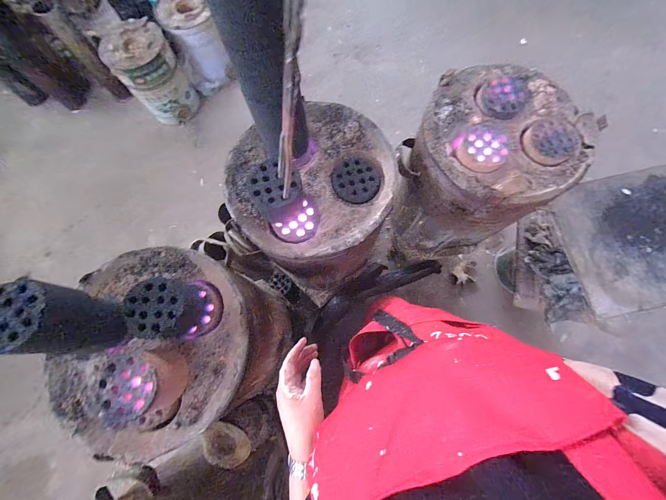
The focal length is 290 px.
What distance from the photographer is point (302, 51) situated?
5.806ft

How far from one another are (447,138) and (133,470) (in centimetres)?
91.1

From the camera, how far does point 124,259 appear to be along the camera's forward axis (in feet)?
1.890

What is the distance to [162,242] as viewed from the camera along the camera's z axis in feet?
4.868

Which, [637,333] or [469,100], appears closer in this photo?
[469,100]

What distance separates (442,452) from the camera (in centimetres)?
18.6

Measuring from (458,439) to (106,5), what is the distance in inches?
92.19

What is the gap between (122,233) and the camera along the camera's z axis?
4.936 ft

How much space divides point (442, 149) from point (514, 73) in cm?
27.9

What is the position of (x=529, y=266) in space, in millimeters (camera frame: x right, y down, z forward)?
(727, 62, 1061)

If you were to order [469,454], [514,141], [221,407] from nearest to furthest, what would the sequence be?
[469,454], [221,407], [514,141]

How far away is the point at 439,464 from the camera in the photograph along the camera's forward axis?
18.2cm

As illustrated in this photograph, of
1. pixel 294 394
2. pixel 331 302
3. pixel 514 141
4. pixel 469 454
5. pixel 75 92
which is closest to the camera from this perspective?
pixel 469 454

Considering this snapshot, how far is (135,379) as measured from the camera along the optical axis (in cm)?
43.9

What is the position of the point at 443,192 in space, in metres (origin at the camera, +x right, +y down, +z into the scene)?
(0.259, -0.136, 0.674)

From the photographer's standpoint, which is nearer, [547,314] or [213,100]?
[547,314]

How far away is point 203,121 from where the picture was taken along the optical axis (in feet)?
5.672

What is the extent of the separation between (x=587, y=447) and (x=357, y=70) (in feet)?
6.603

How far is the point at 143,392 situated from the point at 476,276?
138.0cm

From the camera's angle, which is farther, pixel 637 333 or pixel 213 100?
pixel 213 100

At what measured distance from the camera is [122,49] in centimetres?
136.7

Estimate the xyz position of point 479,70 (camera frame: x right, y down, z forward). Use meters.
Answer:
(0.354, -0.436, 0.697)

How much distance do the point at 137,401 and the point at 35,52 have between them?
213.9 centimetres
